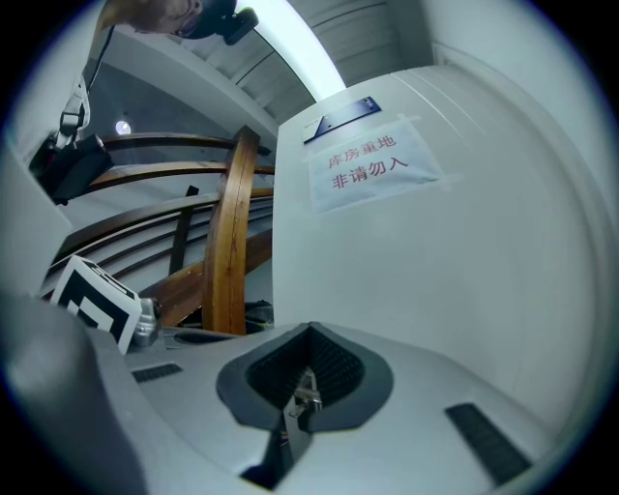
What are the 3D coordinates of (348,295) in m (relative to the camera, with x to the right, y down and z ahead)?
(0.078, 0.099, 0.281)

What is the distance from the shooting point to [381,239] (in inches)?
10.61

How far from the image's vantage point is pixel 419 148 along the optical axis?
0.254 metres

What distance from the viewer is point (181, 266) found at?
1.363 m

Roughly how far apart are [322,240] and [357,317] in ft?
0.602

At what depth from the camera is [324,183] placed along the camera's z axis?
1.218 feet

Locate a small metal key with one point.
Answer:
(306, 393)

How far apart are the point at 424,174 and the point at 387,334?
0.328 metres

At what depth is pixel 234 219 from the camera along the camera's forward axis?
25.37 inches

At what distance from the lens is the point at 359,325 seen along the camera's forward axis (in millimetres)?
256

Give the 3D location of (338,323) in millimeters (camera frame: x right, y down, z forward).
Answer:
(58, 160, 279)

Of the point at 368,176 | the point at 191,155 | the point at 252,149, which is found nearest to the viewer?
the point at 368,176

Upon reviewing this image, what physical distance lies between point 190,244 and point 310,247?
1.944m

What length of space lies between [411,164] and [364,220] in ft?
0.561

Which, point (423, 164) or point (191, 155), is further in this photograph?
point (191, 155)

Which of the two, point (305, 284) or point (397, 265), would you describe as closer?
point (397, 265)

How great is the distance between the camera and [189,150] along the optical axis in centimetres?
129.2

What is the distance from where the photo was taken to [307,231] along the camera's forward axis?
368 mm
